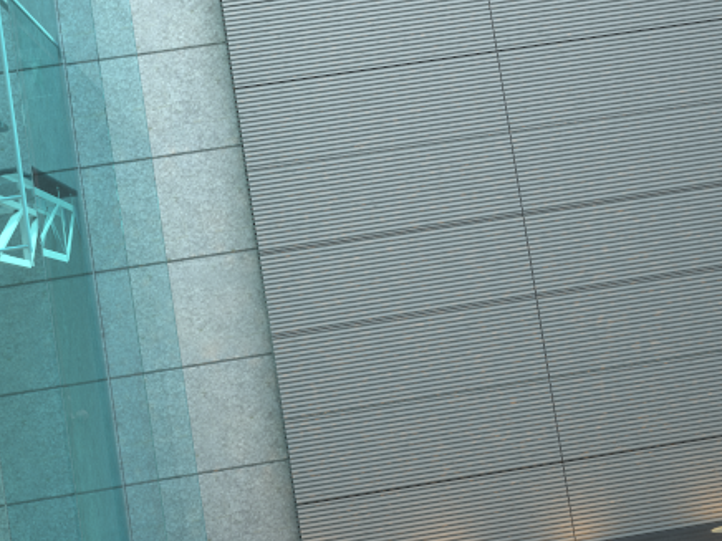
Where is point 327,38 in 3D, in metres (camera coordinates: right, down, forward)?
(-0.13, -0.87, 5.47)

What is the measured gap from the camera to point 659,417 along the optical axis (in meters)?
5.43

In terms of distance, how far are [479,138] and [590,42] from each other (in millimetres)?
558

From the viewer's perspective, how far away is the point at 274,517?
557 centimetres

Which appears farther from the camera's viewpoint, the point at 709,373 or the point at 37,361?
the point at 709,373

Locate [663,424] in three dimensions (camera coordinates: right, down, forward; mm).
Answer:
(1125, 572, 5442)

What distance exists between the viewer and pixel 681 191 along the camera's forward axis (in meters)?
5.47

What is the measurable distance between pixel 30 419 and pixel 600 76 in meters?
2.72

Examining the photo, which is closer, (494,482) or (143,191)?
(143,191)

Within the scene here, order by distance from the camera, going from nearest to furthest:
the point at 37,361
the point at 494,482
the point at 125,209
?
1. the point at 37,361
2. the point at 125,209
3. the point at 494,482

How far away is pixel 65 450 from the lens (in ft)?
12.1

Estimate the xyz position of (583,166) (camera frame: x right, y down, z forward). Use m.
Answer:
(0.84, -0.39, 5.48)

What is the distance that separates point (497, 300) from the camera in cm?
545

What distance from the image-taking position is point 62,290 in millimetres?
3706

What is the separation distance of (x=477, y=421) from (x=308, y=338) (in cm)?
69

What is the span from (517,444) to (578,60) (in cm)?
146

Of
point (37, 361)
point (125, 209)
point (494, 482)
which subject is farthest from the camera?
point (494, 482)

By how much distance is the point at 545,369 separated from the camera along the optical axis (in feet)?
17.8

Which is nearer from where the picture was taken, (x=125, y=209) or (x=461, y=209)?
(x=125, y=209)

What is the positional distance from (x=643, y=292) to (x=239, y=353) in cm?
154

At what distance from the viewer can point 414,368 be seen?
5.43m

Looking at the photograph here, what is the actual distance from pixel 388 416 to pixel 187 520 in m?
1.04

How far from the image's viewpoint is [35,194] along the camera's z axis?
12.2 ft
